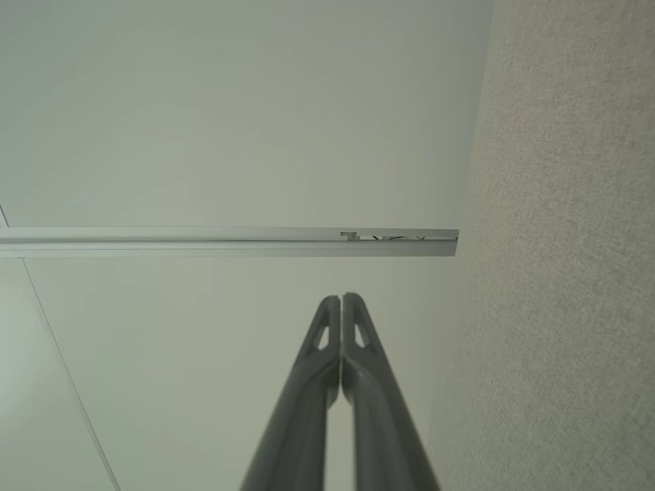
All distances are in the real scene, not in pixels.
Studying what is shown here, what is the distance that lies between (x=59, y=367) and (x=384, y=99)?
1029 millimetres

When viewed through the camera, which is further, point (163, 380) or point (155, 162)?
point (163, 380)

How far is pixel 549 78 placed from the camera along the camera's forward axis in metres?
0.241

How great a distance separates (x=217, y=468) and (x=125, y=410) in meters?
0.325

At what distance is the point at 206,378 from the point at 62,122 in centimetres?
66.1

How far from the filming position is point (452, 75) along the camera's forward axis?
0.626 meters

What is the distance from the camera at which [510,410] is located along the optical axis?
251 mm

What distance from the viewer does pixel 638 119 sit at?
15.9cm

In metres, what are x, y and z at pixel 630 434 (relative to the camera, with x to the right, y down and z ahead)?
(0.140, 0.086, 0.140)

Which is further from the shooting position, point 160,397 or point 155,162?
point 160,397

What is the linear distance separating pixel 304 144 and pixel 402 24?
0.267m

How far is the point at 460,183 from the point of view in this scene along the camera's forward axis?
0.682 m

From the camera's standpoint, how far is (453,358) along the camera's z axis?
41.1cm

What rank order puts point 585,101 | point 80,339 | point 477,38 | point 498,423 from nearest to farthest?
point 585,101
point 498,423
point 477,38
point 80,339

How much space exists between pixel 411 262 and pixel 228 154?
17.67 inches

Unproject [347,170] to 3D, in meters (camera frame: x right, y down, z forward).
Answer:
(0.040, -0.150, 0.692)

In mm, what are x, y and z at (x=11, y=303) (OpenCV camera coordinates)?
(-773, 142, 808)

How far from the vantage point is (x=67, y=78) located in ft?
2.184

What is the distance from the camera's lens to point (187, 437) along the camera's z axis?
943 millimetres

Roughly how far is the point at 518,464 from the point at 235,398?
0.815 metres

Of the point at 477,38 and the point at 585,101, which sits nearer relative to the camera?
the point at 585,101

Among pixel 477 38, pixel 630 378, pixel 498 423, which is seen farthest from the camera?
pixel 477 38

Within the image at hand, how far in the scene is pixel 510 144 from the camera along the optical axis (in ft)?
0.972
